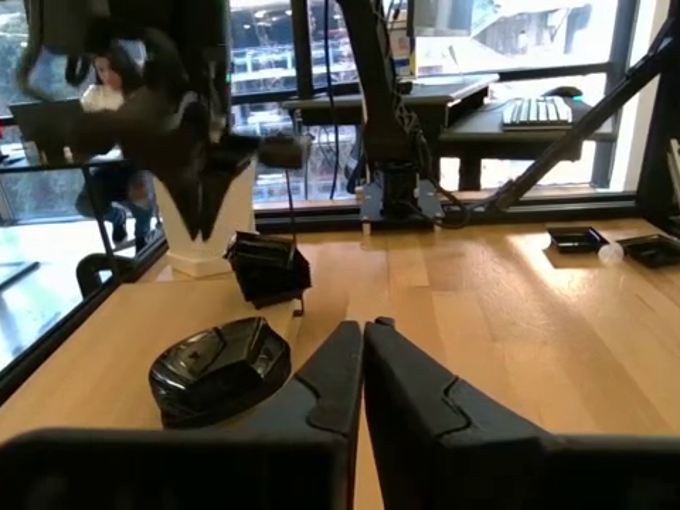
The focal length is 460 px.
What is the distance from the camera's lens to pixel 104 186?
234.5 cm

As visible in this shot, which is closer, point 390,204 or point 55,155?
point 390,204

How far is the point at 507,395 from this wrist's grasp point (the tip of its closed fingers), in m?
0.298

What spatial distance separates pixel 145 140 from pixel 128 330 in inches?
10.10

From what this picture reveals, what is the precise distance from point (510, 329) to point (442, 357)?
8.3cm

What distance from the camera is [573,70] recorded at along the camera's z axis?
120.67 inches

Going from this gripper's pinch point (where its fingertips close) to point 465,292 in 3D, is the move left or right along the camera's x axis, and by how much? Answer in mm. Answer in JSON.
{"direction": "right", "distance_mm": 135}

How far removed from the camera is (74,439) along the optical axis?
3.3 cm

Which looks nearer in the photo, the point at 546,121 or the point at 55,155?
the point at 546,121

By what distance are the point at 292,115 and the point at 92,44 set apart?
101.2cm

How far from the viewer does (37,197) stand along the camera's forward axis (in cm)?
325.1

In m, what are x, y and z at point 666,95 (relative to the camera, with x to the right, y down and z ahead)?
(0.429, -0.210, 0.619)

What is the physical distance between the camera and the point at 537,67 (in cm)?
308.4

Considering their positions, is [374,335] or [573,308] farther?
[573,308]

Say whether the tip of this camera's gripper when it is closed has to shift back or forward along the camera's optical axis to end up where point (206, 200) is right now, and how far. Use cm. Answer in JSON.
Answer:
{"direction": "forward", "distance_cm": 26.2}

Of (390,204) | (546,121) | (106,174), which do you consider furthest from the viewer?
(106,174)

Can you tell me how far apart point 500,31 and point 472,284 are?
9.886 ft

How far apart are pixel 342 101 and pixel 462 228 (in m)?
0.609

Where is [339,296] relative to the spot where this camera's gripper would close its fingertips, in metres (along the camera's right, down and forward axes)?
(-0.007, 0.028, 0.423)

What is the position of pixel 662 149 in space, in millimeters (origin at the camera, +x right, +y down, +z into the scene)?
(441, -145, 644)

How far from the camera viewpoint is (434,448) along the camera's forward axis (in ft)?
0.190

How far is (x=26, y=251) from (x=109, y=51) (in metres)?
3.321

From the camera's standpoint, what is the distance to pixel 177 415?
306 millimetres

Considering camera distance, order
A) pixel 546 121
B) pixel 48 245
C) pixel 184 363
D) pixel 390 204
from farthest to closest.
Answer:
pixel 48 245 > pixel 546 121 > pixel 390 204 > pixel 184 363

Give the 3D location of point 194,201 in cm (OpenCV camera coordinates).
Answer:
(-11.9, -4.3, 37.0)

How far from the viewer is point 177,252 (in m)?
0.609

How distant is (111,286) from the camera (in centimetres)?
57.4
